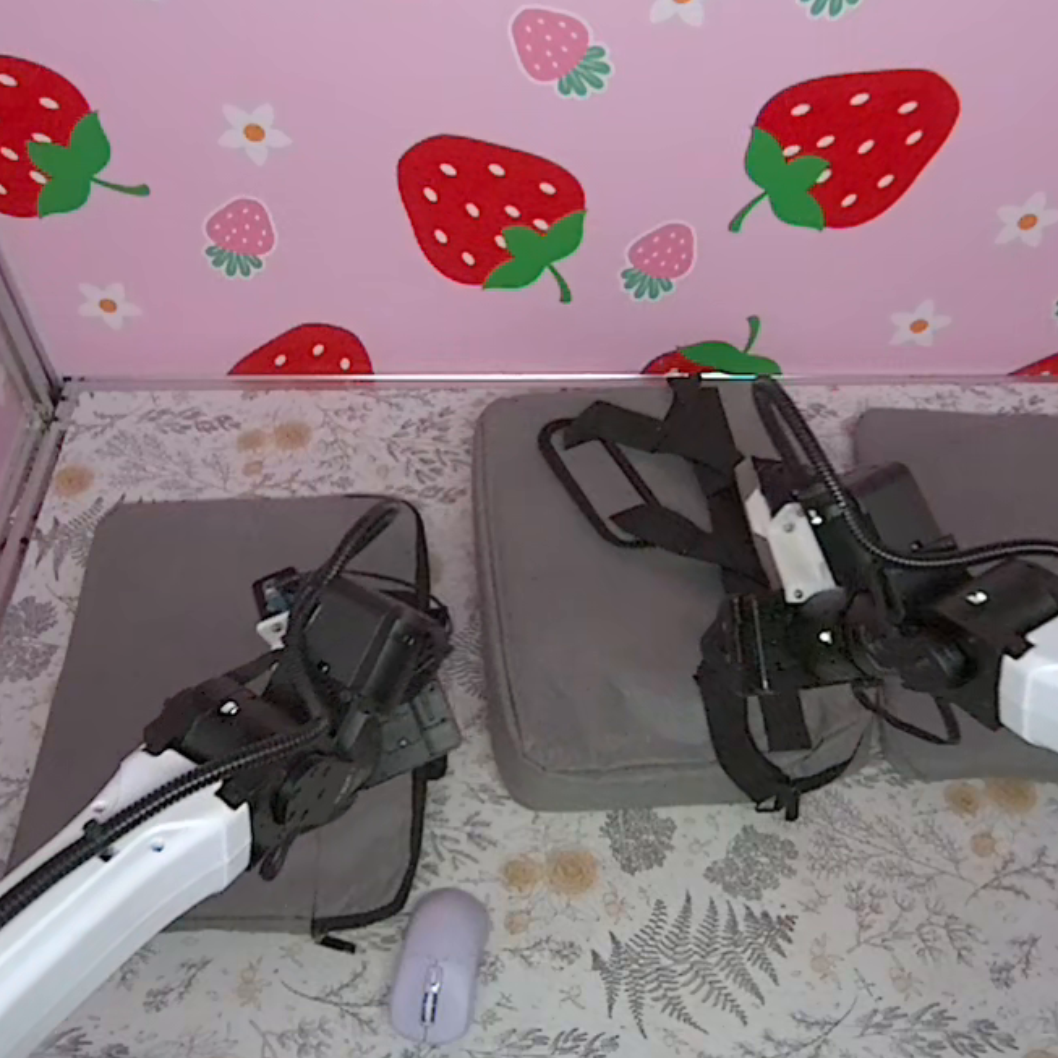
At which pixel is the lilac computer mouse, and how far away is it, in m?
(443, 942), 0.857 m
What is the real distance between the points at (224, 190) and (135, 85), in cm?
12.0
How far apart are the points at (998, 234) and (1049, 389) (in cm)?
19.9
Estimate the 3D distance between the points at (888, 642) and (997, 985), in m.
0.367
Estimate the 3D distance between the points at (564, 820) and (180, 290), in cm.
64.8
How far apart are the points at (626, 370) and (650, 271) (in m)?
0.141
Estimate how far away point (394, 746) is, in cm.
74.3
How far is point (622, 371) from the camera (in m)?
1.291
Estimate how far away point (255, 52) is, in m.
0.989
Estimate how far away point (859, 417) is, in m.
1.203
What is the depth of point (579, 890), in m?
0.900
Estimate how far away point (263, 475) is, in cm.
116.5
